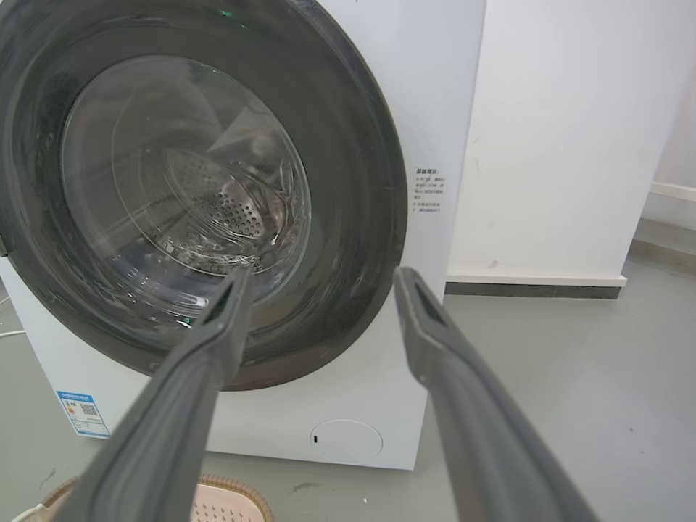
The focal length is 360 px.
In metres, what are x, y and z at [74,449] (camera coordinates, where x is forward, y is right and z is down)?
(0.619, -0.518, 0.359)

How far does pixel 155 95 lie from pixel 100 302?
0.274 meters

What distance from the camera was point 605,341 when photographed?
0.888 metres

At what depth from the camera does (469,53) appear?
0.293 meters

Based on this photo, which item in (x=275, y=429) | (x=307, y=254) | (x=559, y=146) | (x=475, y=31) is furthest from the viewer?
(x=559, y=146)

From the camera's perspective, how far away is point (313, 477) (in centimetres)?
60.1

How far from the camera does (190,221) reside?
0.453 meters

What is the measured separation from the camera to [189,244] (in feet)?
1.529

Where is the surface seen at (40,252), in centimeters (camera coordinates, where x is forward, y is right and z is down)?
(40.7, -38.5, -1.0)

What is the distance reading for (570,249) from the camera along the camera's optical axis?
935 mm

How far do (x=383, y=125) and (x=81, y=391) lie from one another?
2.062 ft

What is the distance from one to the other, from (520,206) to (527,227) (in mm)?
59

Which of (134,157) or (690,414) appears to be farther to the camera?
(690,414)

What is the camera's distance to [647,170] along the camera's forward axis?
837 millimetres

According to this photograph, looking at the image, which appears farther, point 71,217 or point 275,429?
point 275,429

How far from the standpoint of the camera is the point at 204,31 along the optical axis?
0.305 m

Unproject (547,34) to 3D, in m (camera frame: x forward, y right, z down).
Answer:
(0.729, 0.397, -0.453)

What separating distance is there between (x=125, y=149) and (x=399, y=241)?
334 mm

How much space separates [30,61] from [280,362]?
0.414 meters

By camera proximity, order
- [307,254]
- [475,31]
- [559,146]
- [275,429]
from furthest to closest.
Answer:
[559,146] > [275,429] > [307,254] > [475,31]

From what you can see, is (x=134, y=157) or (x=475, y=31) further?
(x=134, y=157)

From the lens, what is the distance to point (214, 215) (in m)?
0.447

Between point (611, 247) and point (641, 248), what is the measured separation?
0.548m
